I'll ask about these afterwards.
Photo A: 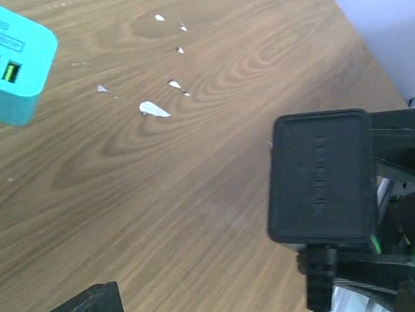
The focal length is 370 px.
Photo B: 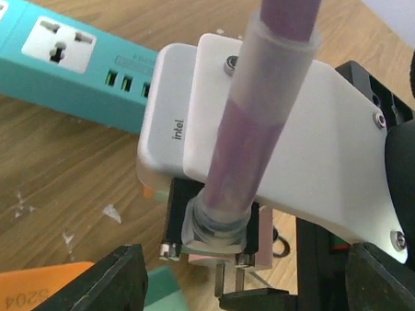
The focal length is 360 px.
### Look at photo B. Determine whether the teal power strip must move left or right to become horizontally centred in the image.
Right

